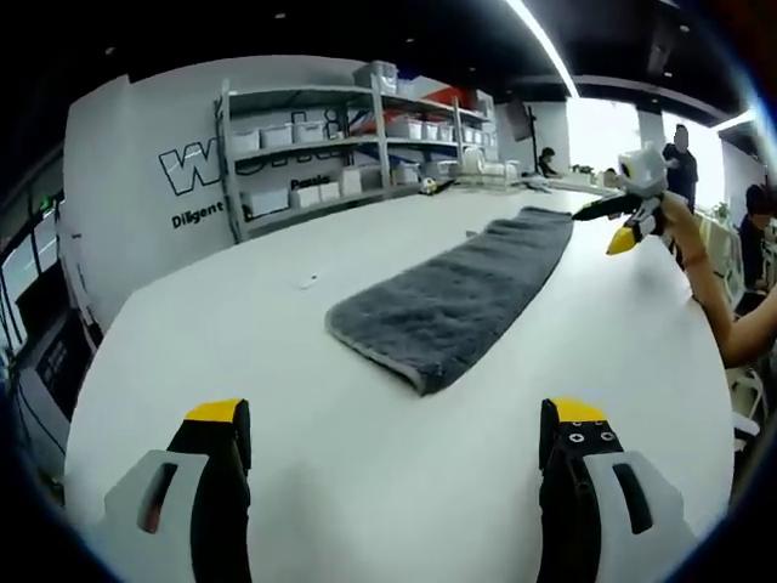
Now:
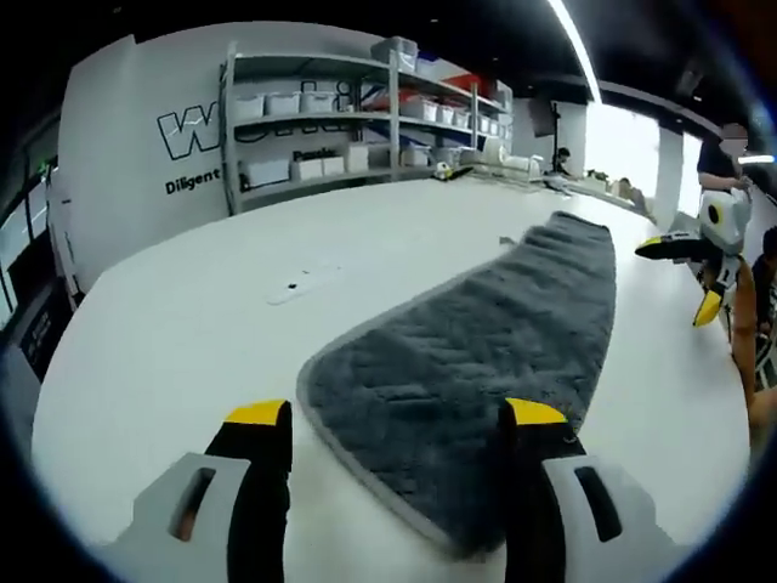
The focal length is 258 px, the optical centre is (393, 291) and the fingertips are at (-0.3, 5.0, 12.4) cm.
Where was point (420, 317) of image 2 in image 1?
[400, 280]
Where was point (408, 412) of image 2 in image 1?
[391, 319]
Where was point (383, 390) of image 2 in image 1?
[376, 312]
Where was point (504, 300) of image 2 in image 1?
[458, 267]
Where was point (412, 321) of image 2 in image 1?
[394, 282]
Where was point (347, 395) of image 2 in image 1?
[356, 316]
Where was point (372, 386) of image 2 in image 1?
[369, 312]
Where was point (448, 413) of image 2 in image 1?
[414, 318]
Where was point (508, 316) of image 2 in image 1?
[458, 275]
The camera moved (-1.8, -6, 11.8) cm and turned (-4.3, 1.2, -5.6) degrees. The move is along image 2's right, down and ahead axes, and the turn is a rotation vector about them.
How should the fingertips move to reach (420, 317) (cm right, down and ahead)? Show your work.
Same point in image 1: (400, 280)
Lens distortion: small
With the camera's turn undone = (400, 280) rotated by (4.3, -1.2, 5.6) degrees = (397, 261)
Shift in y = 261 - 317 = -56 px
Pixels from centre = 261 - 291 = -30 px
Depth = (focal length * move down - pixels from centre * move ahead) / shift = (258 * (-6) - (-30) * 11.8) / (-56) = (-1548 - (-354)) / (-56) = -1194 / (-56) = 21.3 cm
Right of the camera = (x - centre x) * depth / focal length = (420 - 393) * 21.3 / 258 = 2.2 cm
Down from the camera = (y - centre y) * depth / focal length = (317 - 291) * 21.3 / 258 = 2.1 cm
Offset = (right, down, depth) - fingertips = (2.2, 2.1, 21.3) - (-0.3, 5.0, 12.4) = (2.5, -2.9, 8.9) cm
If I closed now, would that point be between the fingertips? no
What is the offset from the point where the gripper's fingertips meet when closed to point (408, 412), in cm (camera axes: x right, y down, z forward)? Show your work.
Same point in image 1: (391, 319)
Lens distortion: too large to triangulate
Estimated depth ≈ 13.4 cm
Right of the camera ≈ 0.9 cm
Down from the camera ≈ 6.8 cm
Offset = (right, down, depth) - fingertips = (0.9, 6.8, 13.4) - (-0.3, 5.0, 12.4) = (1.2, 1.8, 1.0) cm
If I closed now, would that point be between the fingertips? maybe
